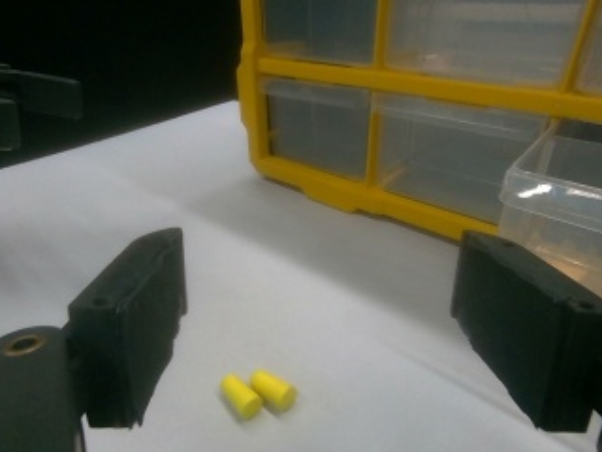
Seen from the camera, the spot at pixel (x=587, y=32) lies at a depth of 220 millimeters.
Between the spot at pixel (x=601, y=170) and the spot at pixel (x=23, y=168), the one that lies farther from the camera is the spot at pixel (x=23, y=168).
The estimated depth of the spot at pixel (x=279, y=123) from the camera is 397 millimeters.
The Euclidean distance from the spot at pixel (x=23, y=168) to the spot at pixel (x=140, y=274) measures 503 millimeters.
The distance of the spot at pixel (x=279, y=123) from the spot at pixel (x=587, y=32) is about 247 millimeters.
